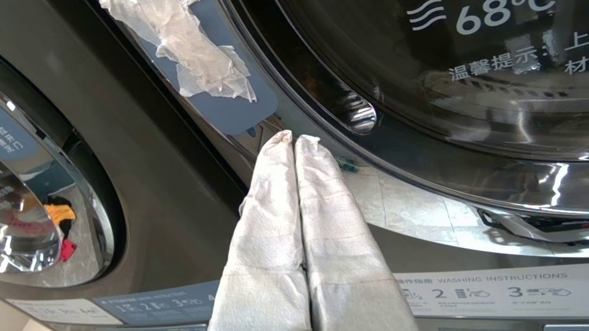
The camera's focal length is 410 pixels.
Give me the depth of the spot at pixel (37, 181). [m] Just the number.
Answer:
0.420
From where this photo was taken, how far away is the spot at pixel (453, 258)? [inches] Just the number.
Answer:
15.7
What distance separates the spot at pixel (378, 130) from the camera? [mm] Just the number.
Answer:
252
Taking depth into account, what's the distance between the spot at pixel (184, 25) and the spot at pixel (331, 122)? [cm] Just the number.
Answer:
9.7
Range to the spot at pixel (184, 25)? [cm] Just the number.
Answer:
19.8
